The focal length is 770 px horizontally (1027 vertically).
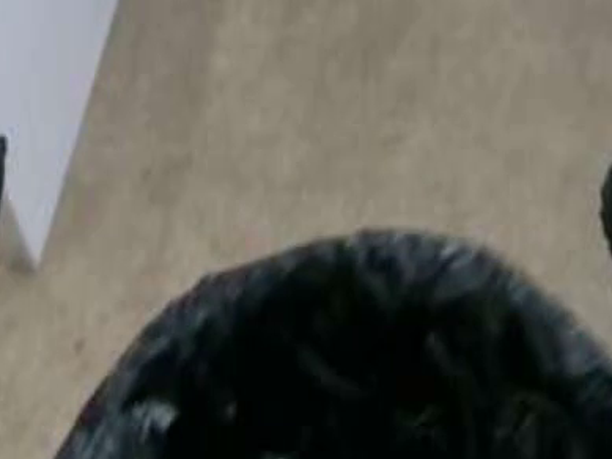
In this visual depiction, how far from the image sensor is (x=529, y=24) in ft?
2.60

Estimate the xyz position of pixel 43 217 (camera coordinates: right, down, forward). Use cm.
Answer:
(-24.3, -0.9, 68.9)

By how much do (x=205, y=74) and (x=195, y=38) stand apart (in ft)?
0.15

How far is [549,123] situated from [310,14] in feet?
0.85

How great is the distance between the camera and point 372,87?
76.3 centimetres

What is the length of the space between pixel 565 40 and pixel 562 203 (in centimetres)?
16.1

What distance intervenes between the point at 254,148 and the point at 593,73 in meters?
0.33

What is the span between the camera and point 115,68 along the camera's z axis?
797 millimetres

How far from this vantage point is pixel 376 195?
698mm

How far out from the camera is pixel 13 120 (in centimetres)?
62.7

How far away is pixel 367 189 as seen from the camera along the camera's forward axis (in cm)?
70.3

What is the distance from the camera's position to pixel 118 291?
0.67 meters

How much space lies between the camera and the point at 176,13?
2.742 feet

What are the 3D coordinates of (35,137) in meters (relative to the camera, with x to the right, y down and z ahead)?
(-0.244, -0.063, 0.668)

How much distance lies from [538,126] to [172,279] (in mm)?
354

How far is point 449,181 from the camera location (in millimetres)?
701

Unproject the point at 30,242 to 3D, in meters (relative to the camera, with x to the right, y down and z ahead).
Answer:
(-0.246, 0.008, 0.665)

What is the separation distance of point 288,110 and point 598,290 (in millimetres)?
306
